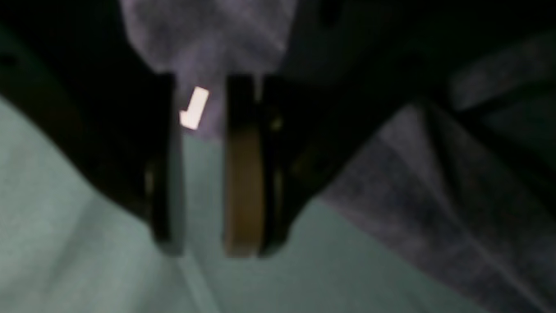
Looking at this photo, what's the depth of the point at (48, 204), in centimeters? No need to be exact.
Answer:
22cm
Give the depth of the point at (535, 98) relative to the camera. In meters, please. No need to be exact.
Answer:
0.23m
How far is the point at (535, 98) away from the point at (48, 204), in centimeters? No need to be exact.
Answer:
24cm
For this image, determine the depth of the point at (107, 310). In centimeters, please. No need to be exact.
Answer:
23cm
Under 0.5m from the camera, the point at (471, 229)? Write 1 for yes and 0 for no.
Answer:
1
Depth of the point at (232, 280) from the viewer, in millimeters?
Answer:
238mm
